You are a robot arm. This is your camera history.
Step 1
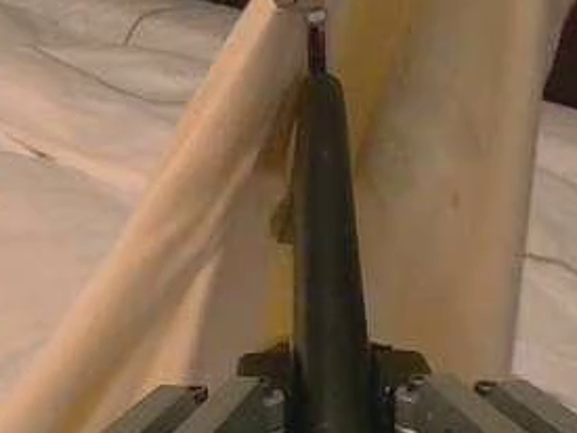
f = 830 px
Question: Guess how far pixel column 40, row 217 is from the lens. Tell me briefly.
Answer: 795 mm, roughly.

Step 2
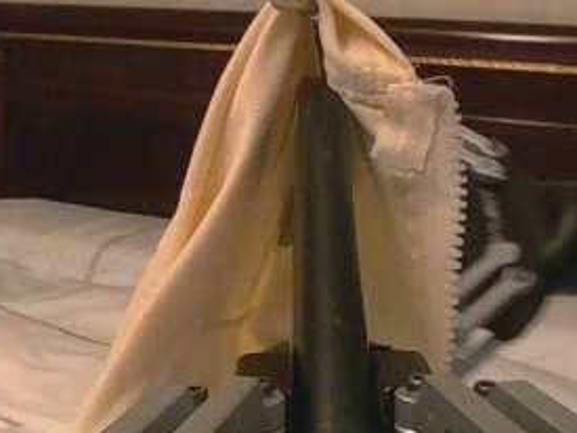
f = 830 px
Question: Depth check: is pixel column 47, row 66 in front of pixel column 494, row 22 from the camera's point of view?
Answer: no

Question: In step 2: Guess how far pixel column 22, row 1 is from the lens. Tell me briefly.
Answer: Close to 2310 mm.

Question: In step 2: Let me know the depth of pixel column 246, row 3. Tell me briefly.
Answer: About 2039 mm from the camera.

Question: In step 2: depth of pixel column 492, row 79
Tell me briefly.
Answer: 1756 mm or so.

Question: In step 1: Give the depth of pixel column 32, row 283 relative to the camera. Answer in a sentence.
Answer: It's 684 mm away.

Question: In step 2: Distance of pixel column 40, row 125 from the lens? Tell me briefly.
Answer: Around 2254 mm.

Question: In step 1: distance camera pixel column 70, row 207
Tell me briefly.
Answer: 831 mm or so.

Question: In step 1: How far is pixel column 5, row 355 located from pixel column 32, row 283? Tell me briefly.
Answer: Somewhere around 109 mm.

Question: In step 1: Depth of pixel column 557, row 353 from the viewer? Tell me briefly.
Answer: Approximately 725 mm.

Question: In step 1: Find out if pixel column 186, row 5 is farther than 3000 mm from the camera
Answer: no

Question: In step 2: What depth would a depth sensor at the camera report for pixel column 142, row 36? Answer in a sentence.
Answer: That's 2087 mm.

